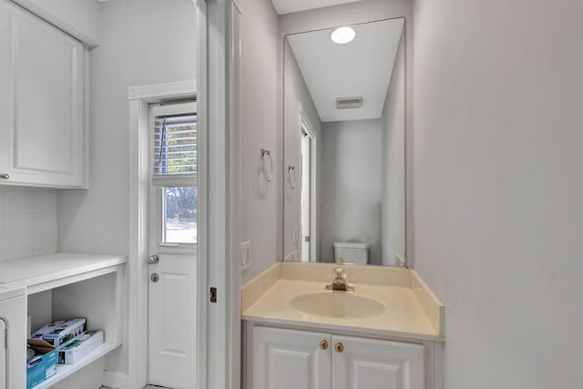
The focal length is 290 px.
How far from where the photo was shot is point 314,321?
113cm

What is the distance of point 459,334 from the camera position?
33.0 inches

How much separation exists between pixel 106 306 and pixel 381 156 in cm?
210

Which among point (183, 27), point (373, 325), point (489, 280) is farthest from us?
point (183, 27)

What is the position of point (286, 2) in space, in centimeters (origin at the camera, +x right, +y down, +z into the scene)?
(-3, -107, 162)

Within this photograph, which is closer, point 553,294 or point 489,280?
point 553,294

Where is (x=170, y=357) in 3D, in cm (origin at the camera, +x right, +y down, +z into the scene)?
(-85, 114, 204)

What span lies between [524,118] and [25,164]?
2325mm

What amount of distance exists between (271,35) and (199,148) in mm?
896

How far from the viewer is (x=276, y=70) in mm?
1681

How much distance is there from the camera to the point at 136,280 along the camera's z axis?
6.59 feet

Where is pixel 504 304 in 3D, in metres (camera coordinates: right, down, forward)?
(0.42, 0.22, 0.57)

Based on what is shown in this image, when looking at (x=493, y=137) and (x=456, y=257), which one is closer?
(x=493, y=137)

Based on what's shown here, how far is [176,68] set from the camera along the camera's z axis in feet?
6.50

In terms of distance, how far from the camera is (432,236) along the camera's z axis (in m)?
1.13

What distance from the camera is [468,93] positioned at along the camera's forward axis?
0.75m

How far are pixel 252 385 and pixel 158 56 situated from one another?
207 centimetres

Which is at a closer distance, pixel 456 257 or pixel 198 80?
pixel 456 257

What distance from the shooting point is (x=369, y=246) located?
1674 mm

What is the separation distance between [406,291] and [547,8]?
4.36 ft

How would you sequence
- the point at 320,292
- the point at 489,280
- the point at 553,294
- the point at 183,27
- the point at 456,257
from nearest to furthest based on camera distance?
the point at 553,294, the point at 489,280, the point at 456,257, the point at 320,292, the point at 183,27

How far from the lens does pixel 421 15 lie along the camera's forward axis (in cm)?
133

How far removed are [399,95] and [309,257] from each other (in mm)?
1054
